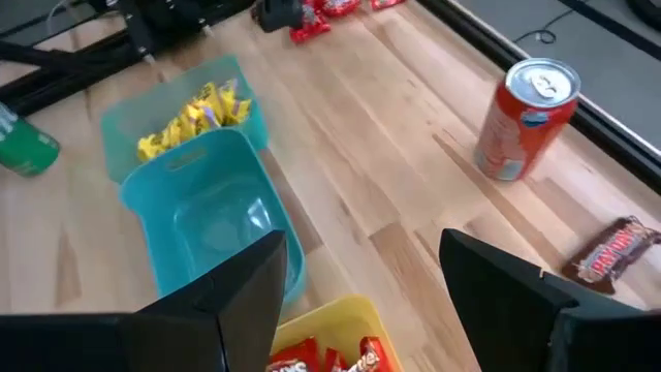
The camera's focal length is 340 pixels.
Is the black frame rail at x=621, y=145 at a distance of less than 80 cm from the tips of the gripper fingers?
yes
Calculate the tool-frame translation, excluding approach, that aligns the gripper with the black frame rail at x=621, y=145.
right by 29.6 cm; down by 2.9 cm
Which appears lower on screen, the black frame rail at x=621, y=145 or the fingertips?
the fingertips
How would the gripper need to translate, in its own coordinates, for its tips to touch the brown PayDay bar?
right by 25.0 cm; down by 10.6 cm; forward by 17.4 cm
